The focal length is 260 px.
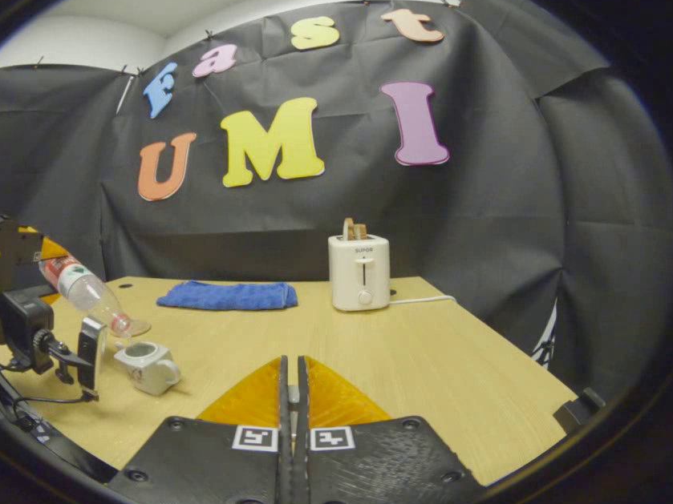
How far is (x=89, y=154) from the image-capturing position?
2.415ft

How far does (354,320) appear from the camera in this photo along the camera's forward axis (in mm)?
488

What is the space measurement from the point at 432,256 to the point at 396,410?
0.589 meters

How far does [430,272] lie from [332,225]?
1.113ft

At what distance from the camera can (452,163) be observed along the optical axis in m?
0.635

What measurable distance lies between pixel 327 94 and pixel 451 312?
2.602ft

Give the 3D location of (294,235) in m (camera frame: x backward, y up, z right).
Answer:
(-0.763, 0.055, -0.125)

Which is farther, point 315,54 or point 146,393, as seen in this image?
point 315,54

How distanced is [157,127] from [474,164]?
50.56 inches

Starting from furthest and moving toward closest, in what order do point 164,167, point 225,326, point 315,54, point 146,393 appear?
1. point 164,167
2. point 315,54
3. point 225,326
4. point 146,393

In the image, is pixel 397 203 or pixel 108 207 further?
pixel 108 207

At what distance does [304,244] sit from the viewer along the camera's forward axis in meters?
0.765

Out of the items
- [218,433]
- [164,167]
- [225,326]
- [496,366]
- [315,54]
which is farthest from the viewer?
[164,167]

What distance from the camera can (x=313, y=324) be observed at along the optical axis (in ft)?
1.558

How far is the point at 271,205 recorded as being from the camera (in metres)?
0.768

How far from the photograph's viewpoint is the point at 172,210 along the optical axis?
822mm

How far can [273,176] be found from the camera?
763 mm

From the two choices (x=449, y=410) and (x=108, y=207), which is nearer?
(x=449, y=410)

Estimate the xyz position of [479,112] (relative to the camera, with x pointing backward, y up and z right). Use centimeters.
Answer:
(-58.0, 46.7, 46.1)

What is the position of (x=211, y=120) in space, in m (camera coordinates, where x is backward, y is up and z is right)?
(-0.784, 0.586, -0.466)

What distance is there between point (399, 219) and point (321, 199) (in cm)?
23.9

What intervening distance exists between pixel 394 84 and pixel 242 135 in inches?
21.68

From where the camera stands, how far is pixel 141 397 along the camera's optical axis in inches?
7.30
